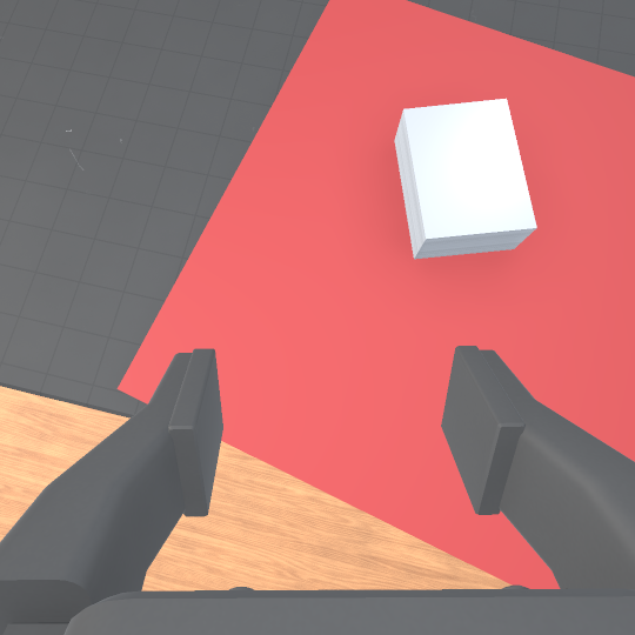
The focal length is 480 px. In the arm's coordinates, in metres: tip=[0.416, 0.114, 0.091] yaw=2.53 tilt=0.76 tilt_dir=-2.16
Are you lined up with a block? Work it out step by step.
Block: pixel (462, 179)
Spot straight below the gripper: (321, 411)
Error right in the image ≈ 0.071 m
Error up in the image ≈ 0.108 m
Image right, in the arm's axes = (cos(yaw), sin(yaw)) = (cos(2.53), sin(2.53)) = (-0.819, 0.574)
Image up, in the arm's axes = (-sin(yaw), cos(yaw)) = (-0.574, -0.819)
Move = error right × image right + error up × image up = 0.071 × (-0.819, 0.574) + 0.108 × (-0.574, -0.819) = (-0.120, -0.048) m
Target = tip + move = (0.416, 0.114) + (-0.120, -0.048) = (0.296, 0.066) m
Length of the move = √((-0.120)² + (-0.048)²) = 0.129 m
Lined up (within 0.02 m)? 0.129 ≥ 0.02, so no
